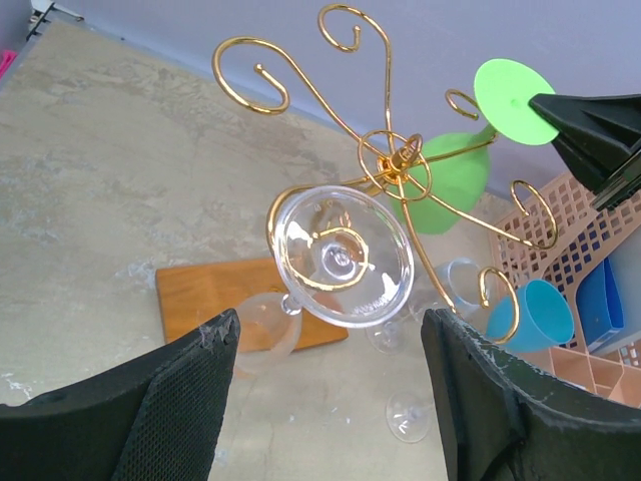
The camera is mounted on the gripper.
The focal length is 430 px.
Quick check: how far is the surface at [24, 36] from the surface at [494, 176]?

~31.4 in

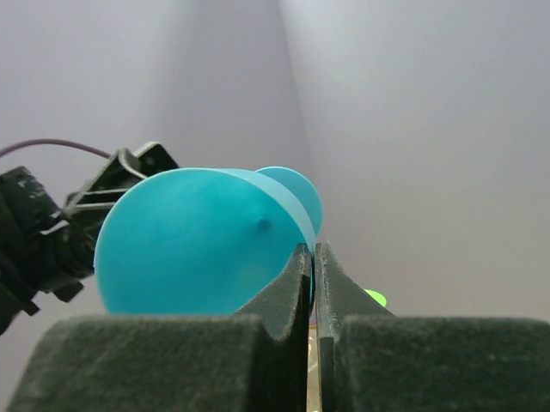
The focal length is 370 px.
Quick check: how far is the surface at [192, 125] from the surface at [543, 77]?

~25.5 in

